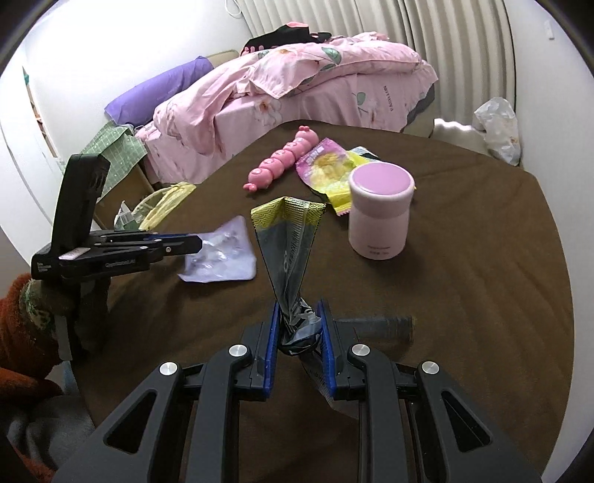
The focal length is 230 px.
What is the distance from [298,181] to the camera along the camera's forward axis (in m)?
0.284

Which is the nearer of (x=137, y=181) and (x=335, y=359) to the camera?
(x=335, y=359)

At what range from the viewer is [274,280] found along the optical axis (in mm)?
100

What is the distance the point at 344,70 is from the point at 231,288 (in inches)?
20.69

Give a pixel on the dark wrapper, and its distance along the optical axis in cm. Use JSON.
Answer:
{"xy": [288, 238], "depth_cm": 9.9}

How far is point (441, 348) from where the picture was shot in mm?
126

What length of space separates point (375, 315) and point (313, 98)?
1.485ft

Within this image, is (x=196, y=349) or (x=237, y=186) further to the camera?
(x=237, y=186)

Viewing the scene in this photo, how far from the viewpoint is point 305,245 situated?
0.321 feet

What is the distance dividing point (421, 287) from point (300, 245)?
0.119m

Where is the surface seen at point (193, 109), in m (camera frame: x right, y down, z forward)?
(-0.344, -0.466, 0.601)

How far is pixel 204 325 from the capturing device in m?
0.177

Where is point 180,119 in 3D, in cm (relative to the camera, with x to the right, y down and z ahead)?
(-38.7, -43.4, 60.3)

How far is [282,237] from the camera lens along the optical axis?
0.098 metres

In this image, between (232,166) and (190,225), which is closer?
(190,225)

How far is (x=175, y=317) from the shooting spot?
0.188 meters

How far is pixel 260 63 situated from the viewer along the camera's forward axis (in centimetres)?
40.5

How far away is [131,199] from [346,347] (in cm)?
231.0
